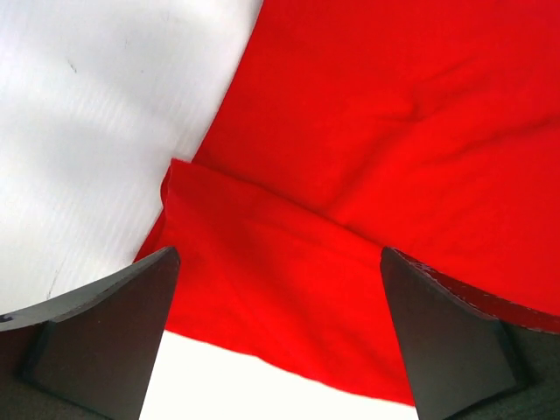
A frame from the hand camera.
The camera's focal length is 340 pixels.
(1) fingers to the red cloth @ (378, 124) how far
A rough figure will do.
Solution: 5 inches.
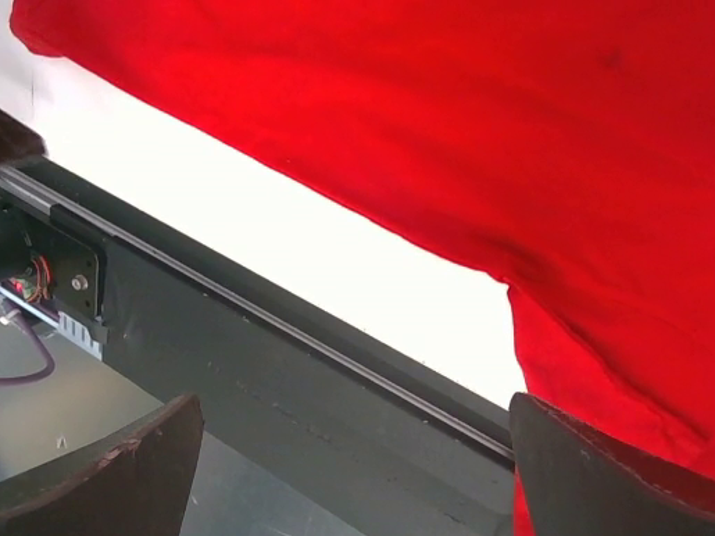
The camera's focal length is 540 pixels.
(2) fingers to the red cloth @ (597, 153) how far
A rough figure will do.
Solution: 8 inches.
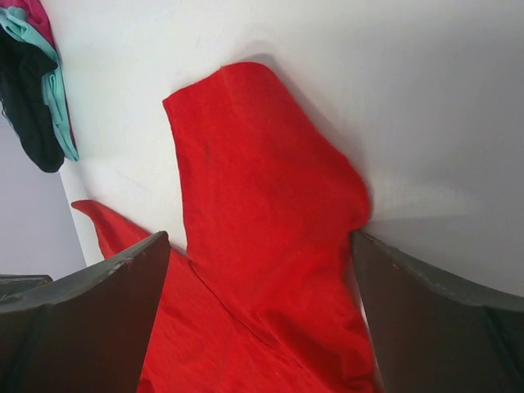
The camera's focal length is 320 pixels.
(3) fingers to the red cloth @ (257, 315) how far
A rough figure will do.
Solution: 4 inches.
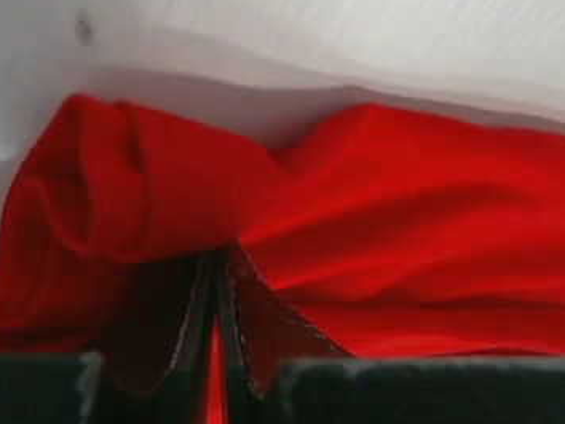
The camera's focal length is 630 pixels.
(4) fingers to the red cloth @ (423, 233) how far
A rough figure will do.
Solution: 2 inches.
